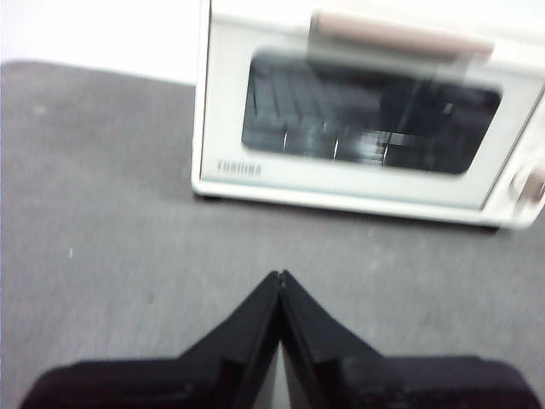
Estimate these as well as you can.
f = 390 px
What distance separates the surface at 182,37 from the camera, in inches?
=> ~27.0 inches
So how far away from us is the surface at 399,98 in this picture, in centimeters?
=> ~34.1 centimeters
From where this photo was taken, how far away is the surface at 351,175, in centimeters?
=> ~37.9 centimeters
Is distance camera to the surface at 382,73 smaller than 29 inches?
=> Yes
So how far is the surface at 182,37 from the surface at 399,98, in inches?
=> ~19.1 inches
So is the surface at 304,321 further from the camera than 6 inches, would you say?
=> No
